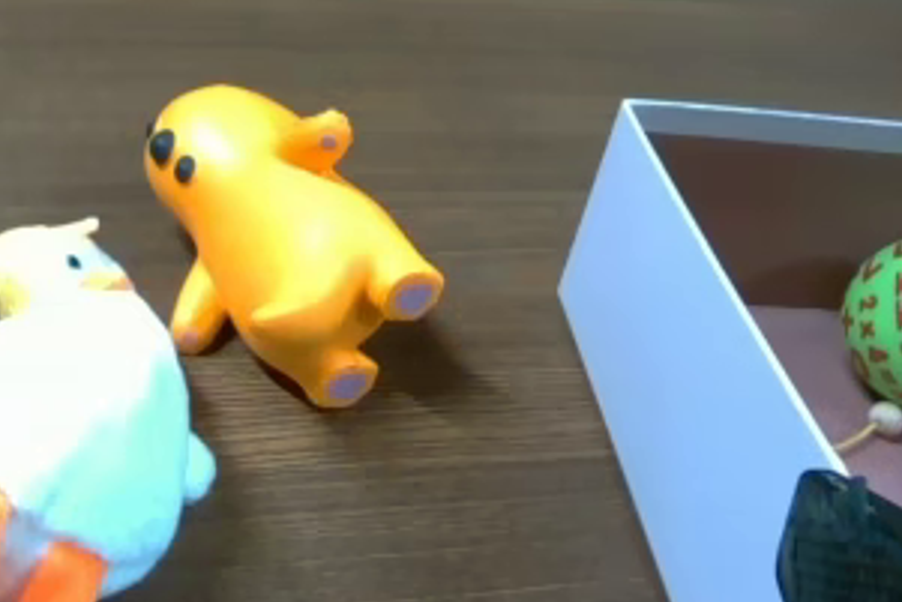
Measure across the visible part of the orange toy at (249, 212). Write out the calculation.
True size ≈ 13.0 cm
Edge pixels: (180, 97), (361, 397)
Size in the image = √((361 - 180)² + (397 - 97)²) = 350 px
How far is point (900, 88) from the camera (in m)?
0.601
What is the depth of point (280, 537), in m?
0.286
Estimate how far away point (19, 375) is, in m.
0.233
